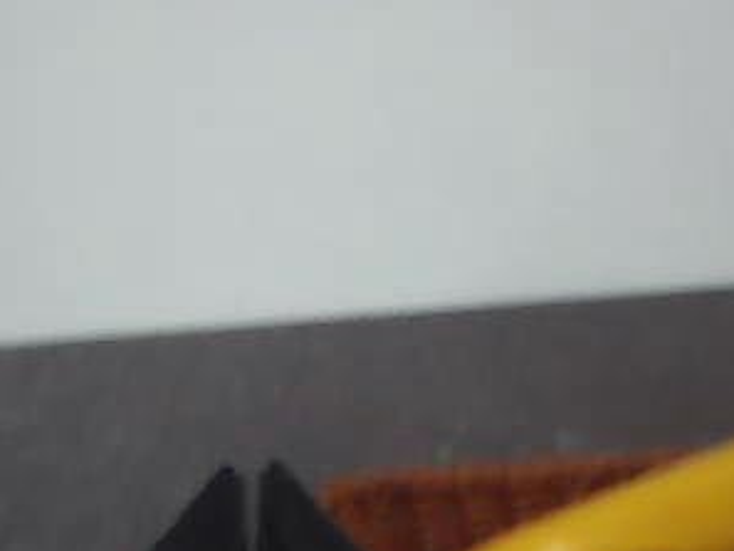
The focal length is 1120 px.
> Find the distance between the point at (x=253, y=539) and the camera. I need it in millimetres. Digits only.
514
> in the picture how much farther away the point at (x=717, y=63) is than the point at (x=25, y=517)
I need it in millimetres. Digits only.
195
> Depth reading at the point at (x=416, y=445), in millimetres? Digits only.
614
> What's the spatial distance between the point at (x=25, y=517) and the point at (x=549, y=117), in millimetres? Digits only.
418
> The point at (x=717, y=63) is how far from the point at (x=253, y=539), in millimetres? Digits only.
452
> please estimate depth for the point at (x=549, y=117)
I need it in millimetres. Digits only.
754
> How distant is the point at (x=349, y=164) from the point at (x=228, y=3), in millimetres? Digits only.
133
> How far is the point at (x=349, y=164) from where the picture was taken, in millimetres? Digits only.
747
